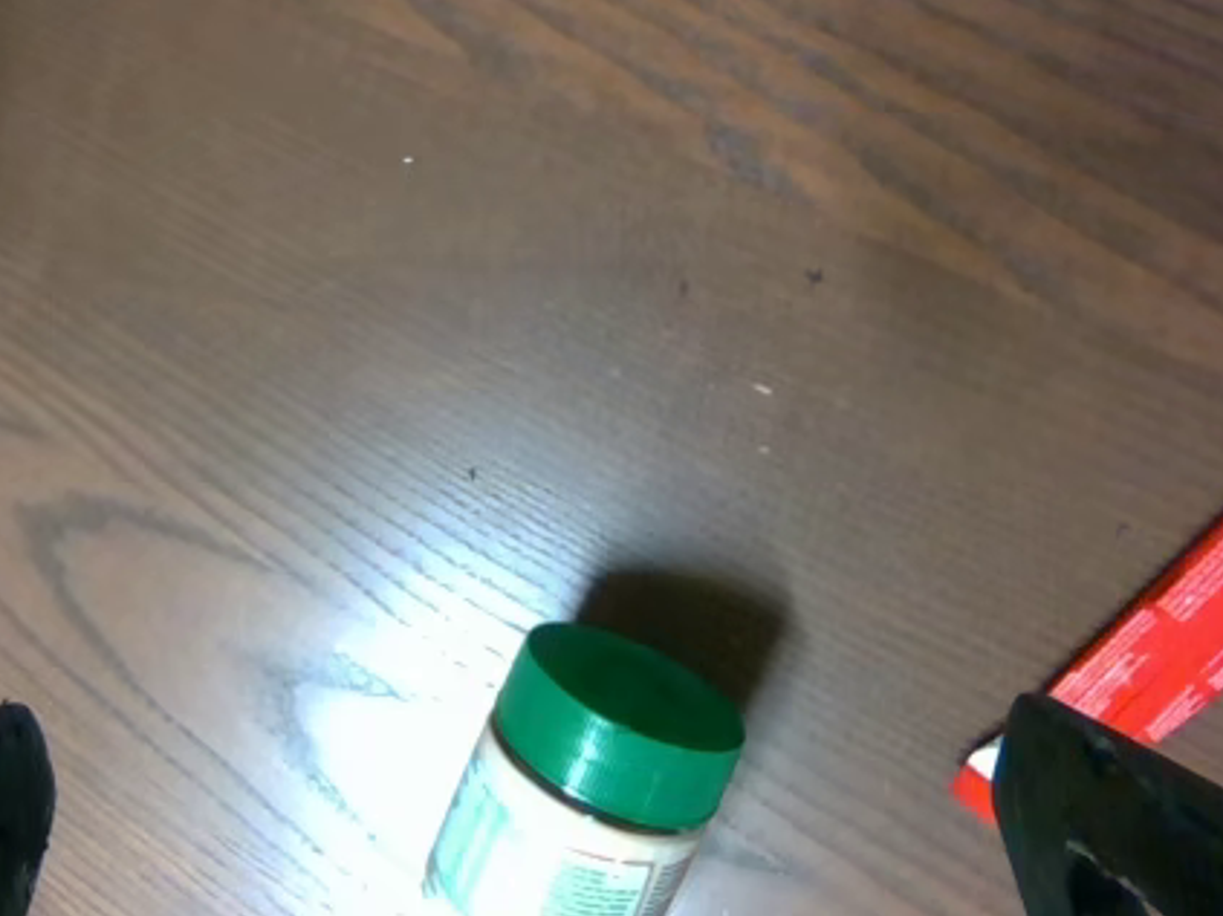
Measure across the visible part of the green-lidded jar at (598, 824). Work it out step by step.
True size ≈ 6.1 cm
Opposite edges: (470, 768), (687, 864)
Size in pixels = √((687 − 470)² + (864 − 768)²) = 237 px
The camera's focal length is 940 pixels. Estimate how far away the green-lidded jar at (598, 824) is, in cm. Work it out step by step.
Depth = focal length × true size / size in pixels = 940 × 6.1 / 237 = 24.2 cm
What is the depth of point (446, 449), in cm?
30.8
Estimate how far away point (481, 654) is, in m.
0.309
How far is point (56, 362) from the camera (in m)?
0.351
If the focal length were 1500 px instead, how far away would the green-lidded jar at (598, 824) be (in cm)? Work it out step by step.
Depth = focal length × true size / size in pixels = 1500 × 6.1 / 237 = 38.6 cm
